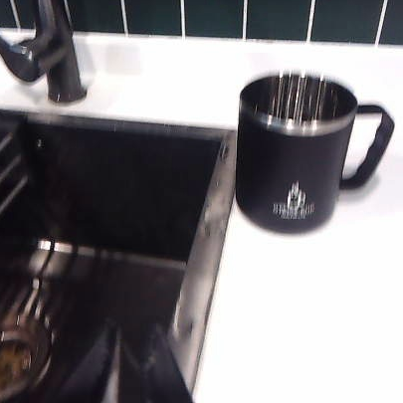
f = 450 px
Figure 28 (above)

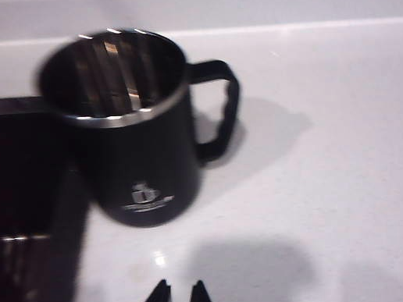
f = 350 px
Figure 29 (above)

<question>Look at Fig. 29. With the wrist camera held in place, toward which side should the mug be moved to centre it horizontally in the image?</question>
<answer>Right.</answer>
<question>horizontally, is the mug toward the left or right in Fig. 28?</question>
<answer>Right.</answer>
